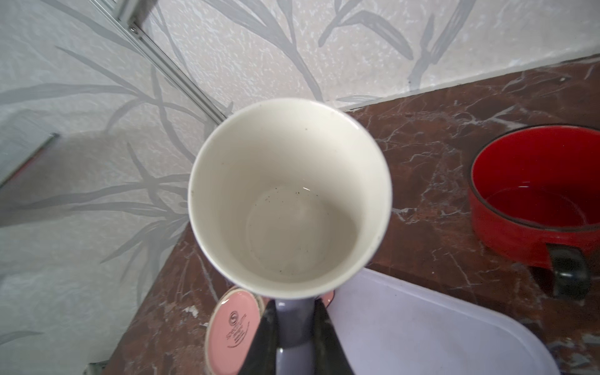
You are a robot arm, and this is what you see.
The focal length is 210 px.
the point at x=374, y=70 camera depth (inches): 16.2
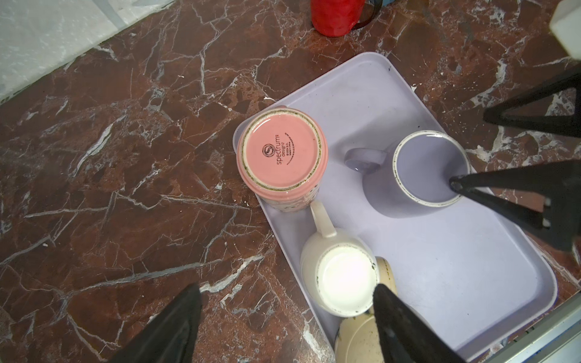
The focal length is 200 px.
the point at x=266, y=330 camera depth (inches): 10.3
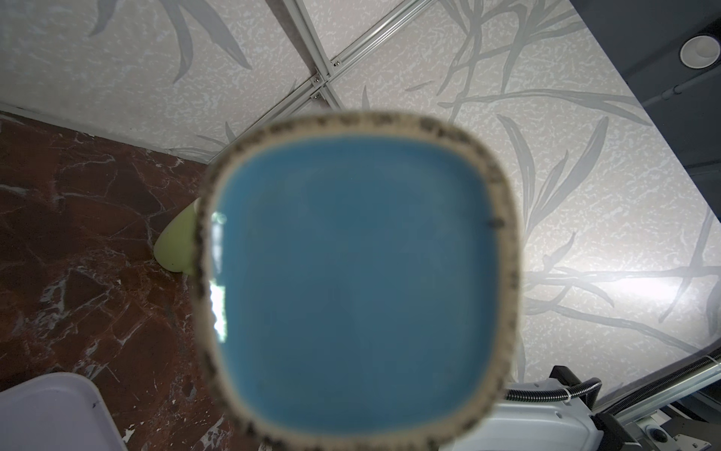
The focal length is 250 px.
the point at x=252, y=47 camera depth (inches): 19.5
